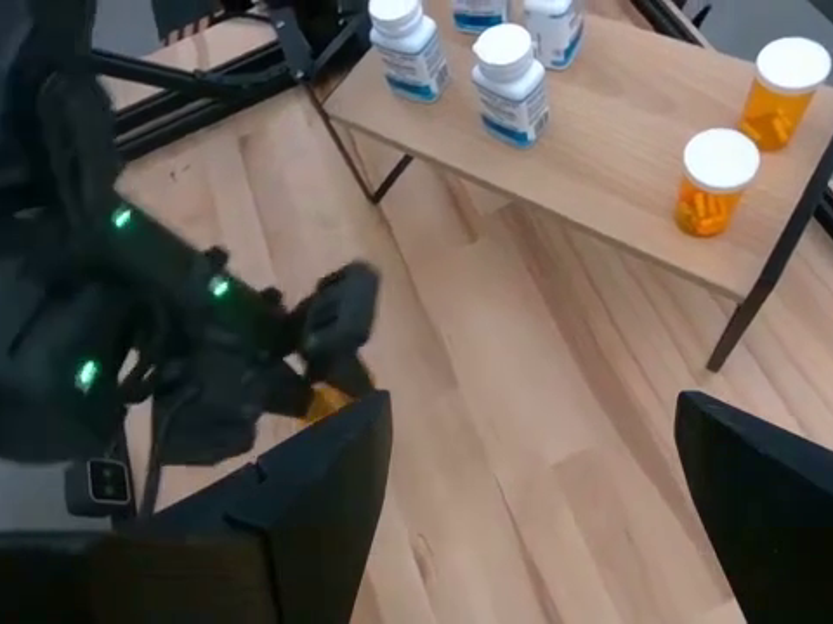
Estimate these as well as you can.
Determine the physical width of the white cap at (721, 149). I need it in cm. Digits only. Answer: 4.4
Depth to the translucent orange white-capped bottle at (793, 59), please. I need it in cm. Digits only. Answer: 36.4
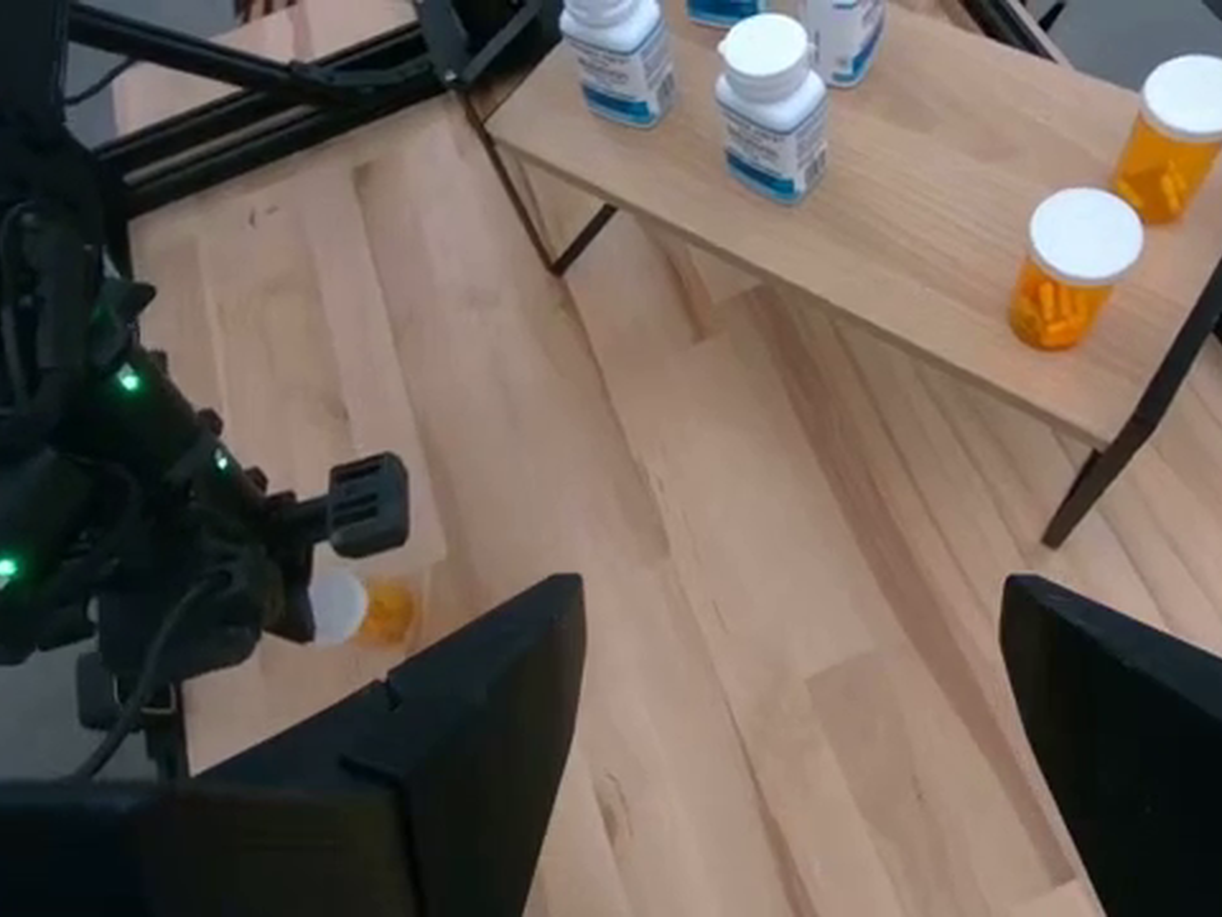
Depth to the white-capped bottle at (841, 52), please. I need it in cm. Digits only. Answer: 44.5
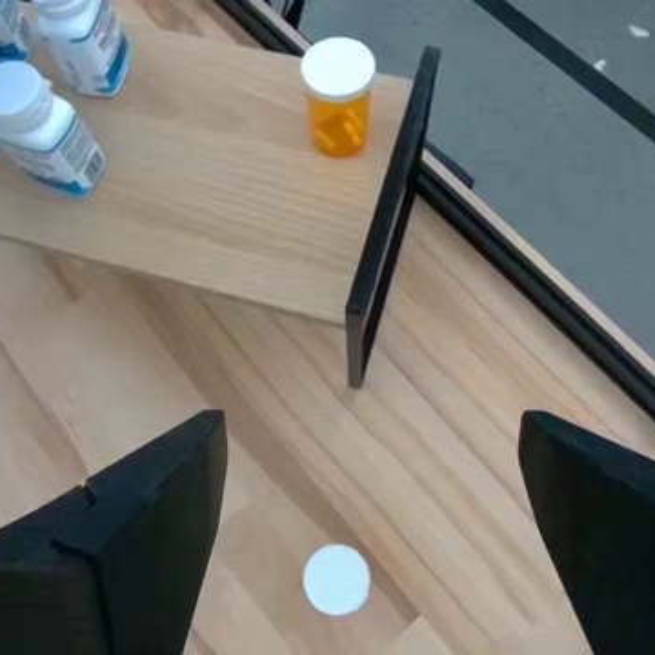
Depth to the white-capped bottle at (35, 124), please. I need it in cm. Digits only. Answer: 34.3
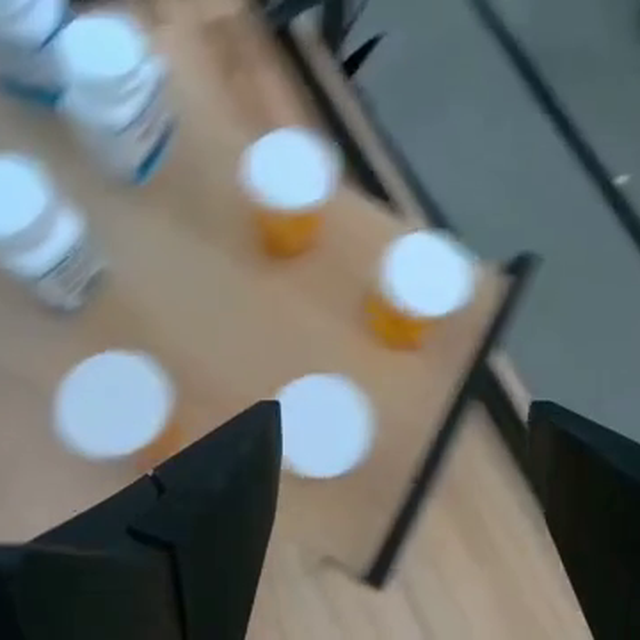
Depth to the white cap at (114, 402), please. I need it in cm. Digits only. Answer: 23.5
